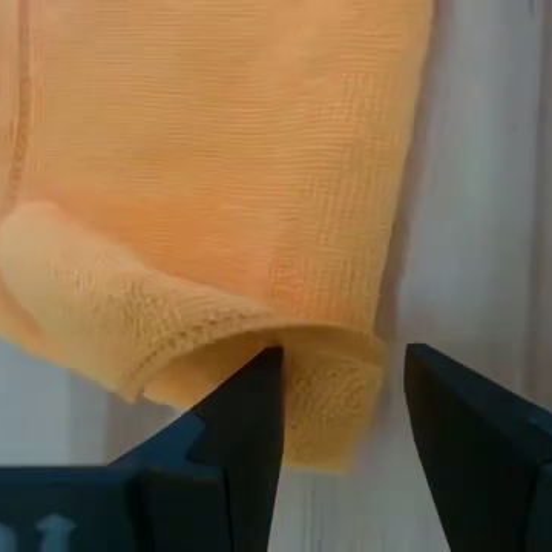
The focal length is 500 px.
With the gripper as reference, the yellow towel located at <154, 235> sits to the left.
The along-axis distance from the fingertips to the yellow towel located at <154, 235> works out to 4.5 cm.
